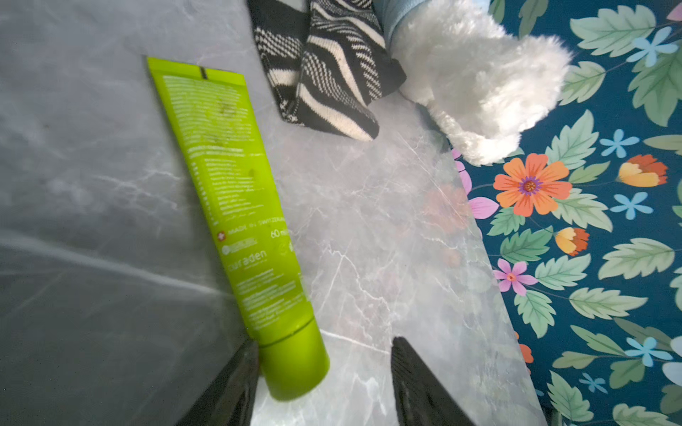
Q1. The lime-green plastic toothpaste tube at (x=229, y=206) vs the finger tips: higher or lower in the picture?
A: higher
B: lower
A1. A

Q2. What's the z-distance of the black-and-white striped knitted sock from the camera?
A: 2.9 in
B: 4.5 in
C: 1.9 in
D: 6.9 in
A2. D

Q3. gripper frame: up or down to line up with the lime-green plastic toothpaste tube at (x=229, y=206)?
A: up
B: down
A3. A

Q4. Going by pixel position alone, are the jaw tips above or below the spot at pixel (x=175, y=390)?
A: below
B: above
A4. B

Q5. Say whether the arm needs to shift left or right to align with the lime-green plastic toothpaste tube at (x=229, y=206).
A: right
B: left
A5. B

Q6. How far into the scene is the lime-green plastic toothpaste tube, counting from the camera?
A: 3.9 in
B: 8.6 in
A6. A

